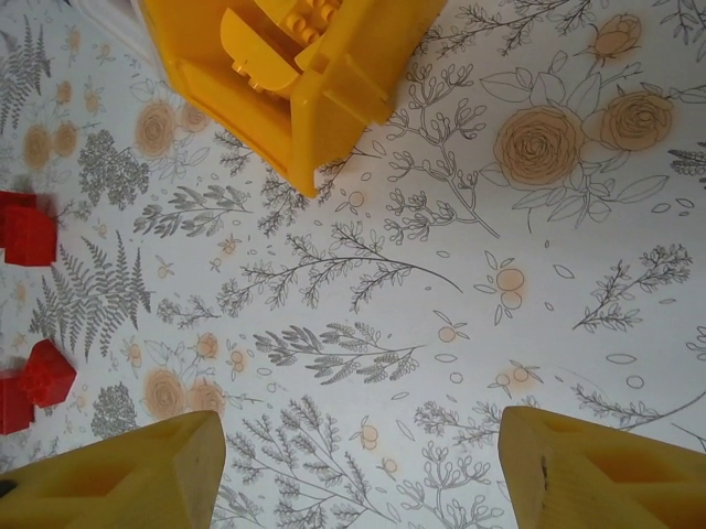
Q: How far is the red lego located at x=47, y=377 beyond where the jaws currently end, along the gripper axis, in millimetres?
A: 202
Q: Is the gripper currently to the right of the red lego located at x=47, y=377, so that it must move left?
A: Yes.
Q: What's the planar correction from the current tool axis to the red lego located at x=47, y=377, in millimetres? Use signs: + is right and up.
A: [-245, -154]
